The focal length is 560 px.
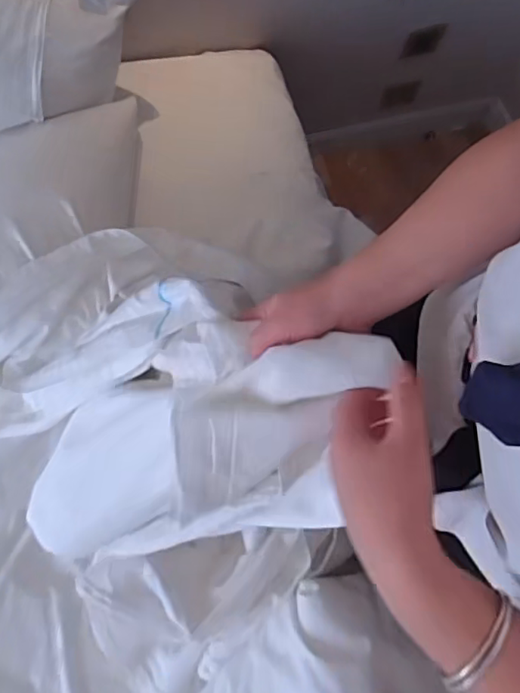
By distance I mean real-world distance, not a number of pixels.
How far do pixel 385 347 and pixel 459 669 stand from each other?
0.19 m

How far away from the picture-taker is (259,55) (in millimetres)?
1024

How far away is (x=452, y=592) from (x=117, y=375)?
0.43m

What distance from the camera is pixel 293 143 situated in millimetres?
1006

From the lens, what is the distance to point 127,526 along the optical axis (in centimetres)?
69.5

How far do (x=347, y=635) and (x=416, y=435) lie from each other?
285mm

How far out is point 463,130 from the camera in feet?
4.79

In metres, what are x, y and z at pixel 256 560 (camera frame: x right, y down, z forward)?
(-0.003, 0.200, 0.693)

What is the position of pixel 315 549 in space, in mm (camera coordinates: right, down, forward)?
(60, 191, 695)

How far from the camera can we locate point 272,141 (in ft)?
3.29

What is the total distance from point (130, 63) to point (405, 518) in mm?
950

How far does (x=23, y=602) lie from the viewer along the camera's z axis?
2.741 ft

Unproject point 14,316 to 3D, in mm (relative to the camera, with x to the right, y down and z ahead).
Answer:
(-332, -58, 780)

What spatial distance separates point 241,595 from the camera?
26.99 inches

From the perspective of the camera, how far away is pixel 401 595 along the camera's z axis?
0.39m

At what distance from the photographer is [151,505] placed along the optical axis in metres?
0.67

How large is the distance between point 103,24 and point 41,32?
9.1 centimetres
